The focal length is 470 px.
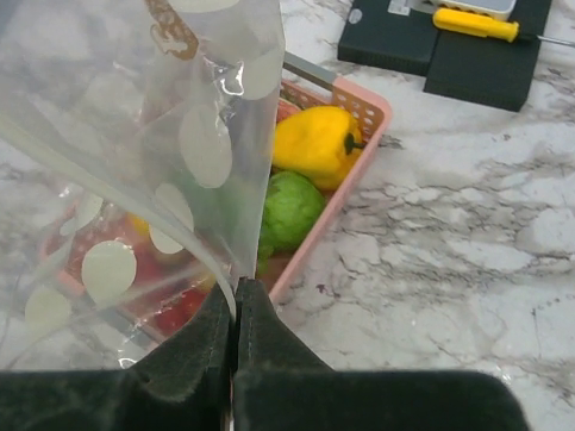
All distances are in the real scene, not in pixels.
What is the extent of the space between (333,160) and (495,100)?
0.20m

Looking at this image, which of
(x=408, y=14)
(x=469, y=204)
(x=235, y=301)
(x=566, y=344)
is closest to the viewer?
(x=235, y=301)

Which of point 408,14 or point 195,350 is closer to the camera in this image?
point 195,350

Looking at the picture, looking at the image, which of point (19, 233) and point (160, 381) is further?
point (19, 233)

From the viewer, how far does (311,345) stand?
1.457 ft

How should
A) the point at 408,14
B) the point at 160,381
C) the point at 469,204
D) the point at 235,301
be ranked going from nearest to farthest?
1. the point at 160,381
2. the point at 235,301
3. the point at 469,204
4. the point at 408,14

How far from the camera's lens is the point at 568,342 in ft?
1.39

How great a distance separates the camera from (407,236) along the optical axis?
0.47m

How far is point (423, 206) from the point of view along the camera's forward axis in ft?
1.56

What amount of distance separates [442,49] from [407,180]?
0.14 meters

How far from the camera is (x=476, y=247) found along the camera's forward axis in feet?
1.50

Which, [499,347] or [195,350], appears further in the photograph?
[499,347]

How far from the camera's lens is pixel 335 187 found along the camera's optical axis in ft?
1.50

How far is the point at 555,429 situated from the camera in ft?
1.32

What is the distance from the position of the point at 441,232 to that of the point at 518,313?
10.0 centimetres

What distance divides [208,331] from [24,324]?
0.44 meters

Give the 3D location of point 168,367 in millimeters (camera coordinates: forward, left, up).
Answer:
(78, 20, -26)

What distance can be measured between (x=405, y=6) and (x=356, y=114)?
0.538 feet

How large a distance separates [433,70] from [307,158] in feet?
0.58

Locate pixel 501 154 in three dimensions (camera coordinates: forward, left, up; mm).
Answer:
(484, -216, 62)

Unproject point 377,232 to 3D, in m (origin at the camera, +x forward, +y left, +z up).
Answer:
(0.472, -0.090, -0.017)

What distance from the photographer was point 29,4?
14.75 inches

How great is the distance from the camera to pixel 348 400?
31 mm
